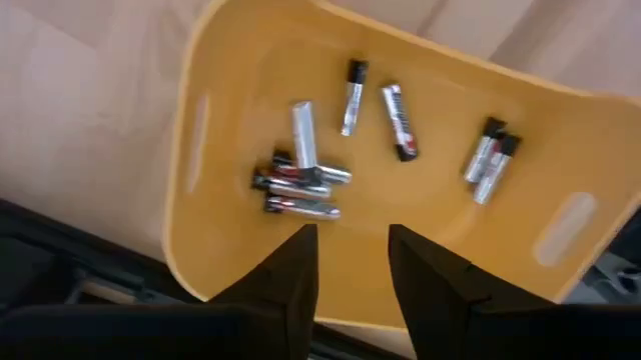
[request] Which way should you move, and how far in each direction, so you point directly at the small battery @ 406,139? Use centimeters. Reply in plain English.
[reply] The planar move that aligns the end effector with the small battery @ 406,139 is 4.0 centimetres right and 1.3 centimetres up.
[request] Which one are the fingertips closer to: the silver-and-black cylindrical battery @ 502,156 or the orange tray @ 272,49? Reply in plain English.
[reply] Of the silver-and-black cylindrical battery @ 502,156 and the orange tray, the fingers are closer to the orange tray.
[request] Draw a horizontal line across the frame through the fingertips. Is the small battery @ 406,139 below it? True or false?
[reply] False.
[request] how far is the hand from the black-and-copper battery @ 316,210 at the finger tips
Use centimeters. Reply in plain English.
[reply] Right now, the black-and-copper battery @ 316,210 is 10.0 centimetres from the gripper tips.
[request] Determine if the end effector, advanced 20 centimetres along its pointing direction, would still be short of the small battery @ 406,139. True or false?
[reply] False
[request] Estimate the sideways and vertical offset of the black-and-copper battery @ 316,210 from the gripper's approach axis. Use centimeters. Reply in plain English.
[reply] The sideways and vertical offset from the gripper's axis to the black-and-copper battery @ 316,210 is 1.4 centimetres left and 3.2 centimetres down.
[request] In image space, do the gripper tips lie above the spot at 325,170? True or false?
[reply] False.
